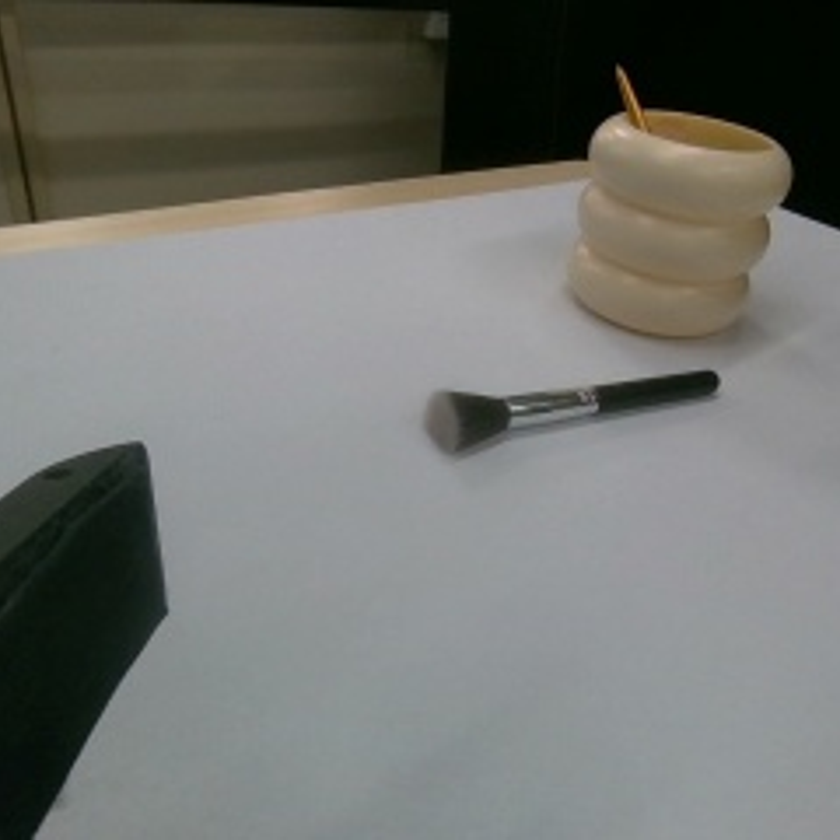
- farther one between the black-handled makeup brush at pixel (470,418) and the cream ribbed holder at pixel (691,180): The cream ribbed holder.
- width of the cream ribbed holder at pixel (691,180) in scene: 9.8 cm.
